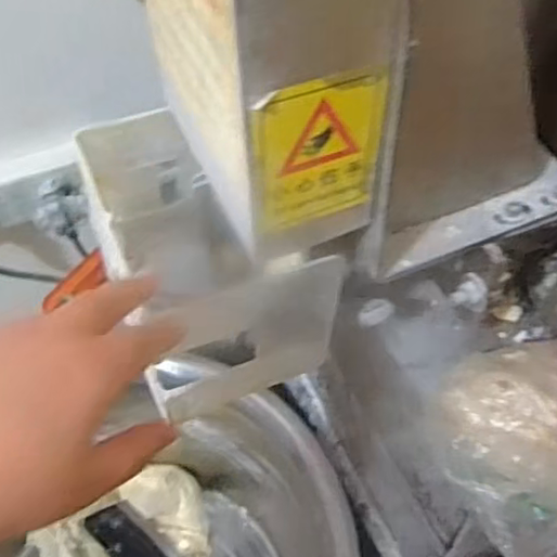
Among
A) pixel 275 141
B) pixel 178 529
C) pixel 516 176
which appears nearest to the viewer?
pixel 275 141

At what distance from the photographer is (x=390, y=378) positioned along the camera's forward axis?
1.971ft

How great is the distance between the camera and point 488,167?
17.98 inches

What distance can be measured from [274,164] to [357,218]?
0.274 ft

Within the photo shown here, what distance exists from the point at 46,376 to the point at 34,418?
1.6 centimetres

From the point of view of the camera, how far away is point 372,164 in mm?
373

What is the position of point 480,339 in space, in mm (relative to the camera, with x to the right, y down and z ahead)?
(177, 53, 593)

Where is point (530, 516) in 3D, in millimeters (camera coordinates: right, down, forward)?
(177, 167, 467)

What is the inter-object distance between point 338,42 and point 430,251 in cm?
19.0

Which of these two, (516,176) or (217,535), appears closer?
(516,176)

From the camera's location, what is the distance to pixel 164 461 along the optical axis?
105.5cm

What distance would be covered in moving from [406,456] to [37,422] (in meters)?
0.436

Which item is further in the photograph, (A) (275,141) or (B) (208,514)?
(B) (208,514)

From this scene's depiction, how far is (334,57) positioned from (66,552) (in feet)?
2.683

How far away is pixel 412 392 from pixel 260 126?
1.059ft

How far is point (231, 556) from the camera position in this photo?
103.3 cm

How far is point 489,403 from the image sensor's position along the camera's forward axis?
19.91 inches

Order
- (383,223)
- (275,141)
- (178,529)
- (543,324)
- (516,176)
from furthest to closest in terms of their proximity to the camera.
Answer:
1. (178,529)
2. (543,324)
3. (516,176)
4. (383,223)
5. (275,141)

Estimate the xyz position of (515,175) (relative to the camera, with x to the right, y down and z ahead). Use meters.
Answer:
(0.163, -0.071, 0.473)

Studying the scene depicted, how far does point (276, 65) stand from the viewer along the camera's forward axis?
0.977 feet

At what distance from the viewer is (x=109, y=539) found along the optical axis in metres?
0.943

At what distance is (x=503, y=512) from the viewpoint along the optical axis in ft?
1.525
